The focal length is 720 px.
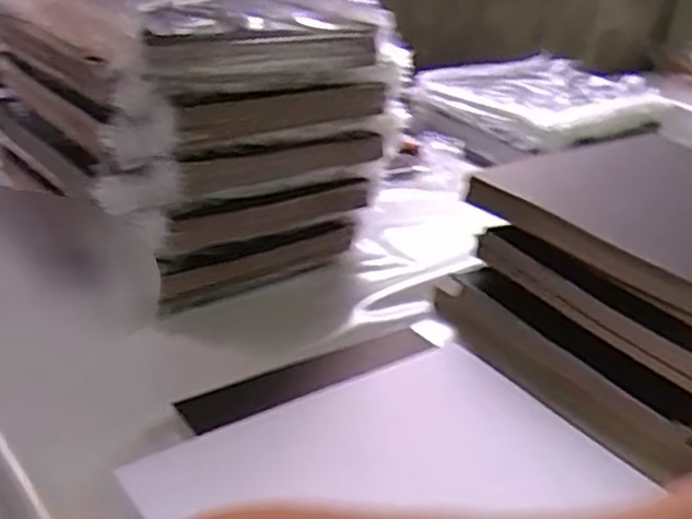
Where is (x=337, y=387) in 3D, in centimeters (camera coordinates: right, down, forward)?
(-1.1, 15.7, 88.1)

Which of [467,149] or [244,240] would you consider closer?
[244,240]

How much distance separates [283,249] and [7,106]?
1.595 feet

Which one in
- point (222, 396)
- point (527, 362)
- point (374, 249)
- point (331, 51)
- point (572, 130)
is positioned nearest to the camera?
point (222, 396)

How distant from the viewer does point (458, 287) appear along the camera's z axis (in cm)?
110.3

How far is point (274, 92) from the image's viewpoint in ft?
3.12

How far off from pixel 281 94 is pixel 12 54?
0.40 m

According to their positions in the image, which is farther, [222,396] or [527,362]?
[527,362]

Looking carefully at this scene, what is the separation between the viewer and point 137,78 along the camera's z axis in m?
0.82

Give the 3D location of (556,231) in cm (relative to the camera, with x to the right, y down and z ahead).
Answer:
(30.0, -4.0, 105.1)

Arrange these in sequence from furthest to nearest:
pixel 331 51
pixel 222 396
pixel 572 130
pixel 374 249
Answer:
1. pixel 572 130
2. pixel 374 249
3. pixel 331 51
4. pixel 222 396

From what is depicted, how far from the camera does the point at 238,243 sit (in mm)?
1031

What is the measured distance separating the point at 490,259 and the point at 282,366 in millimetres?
393

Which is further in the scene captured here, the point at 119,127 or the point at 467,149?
the point at 467,149

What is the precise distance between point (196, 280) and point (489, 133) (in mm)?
948

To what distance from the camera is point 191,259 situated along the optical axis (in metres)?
1.00

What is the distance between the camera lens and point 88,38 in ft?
2.69

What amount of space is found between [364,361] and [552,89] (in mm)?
1189

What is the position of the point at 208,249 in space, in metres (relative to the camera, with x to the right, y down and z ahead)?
(-0.194, -0.014, 1.009)

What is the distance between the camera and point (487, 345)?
1110 millimetres

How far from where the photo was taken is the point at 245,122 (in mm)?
939

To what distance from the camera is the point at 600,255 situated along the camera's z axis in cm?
102.0

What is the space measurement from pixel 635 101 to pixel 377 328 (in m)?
1.02
